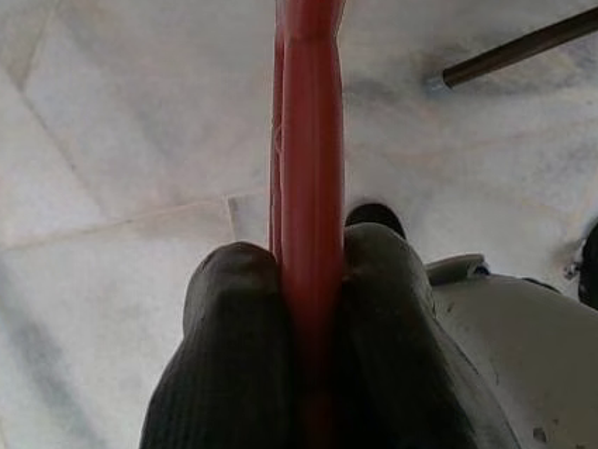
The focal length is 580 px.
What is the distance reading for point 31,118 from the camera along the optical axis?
64.6cm

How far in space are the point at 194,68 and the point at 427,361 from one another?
61.4 cm

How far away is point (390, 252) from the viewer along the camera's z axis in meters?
0.08

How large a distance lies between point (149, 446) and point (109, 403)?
2.201 feet

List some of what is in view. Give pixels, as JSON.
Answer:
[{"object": "red hanger", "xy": [308, 100]}]

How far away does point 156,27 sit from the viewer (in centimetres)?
63.0

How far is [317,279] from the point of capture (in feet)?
0.24

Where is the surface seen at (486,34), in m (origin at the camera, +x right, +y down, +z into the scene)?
(0.198, -0.202, 0.618)

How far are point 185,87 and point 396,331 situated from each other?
60.9cm

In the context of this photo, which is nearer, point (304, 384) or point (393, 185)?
point (304, 384)

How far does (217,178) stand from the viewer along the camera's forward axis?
64.1 cm

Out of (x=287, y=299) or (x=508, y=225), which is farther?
(x=508, y=225)

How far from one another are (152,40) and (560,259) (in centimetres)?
51.0

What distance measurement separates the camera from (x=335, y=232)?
0.08 m

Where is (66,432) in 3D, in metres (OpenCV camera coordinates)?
(-0.283, 0.255, 0.672)

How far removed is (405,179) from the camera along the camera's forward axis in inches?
24.84

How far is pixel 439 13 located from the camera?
0.62m

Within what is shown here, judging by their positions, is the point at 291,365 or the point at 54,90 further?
the point at 54,90
